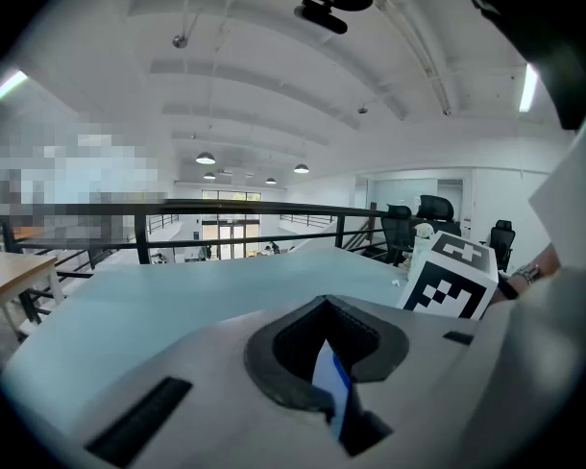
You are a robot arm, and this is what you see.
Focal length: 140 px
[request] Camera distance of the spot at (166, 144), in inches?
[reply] It's 134.3 inches away.
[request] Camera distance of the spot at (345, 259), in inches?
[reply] It's 28.9 inches away.
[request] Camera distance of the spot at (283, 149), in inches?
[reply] It's 208.5 inches away.
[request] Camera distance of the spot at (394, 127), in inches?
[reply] It's 113.3 inches away.
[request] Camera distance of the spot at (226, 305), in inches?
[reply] It's 12.7 inches away.
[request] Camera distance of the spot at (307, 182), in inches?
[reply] It's 237.9 inches away.
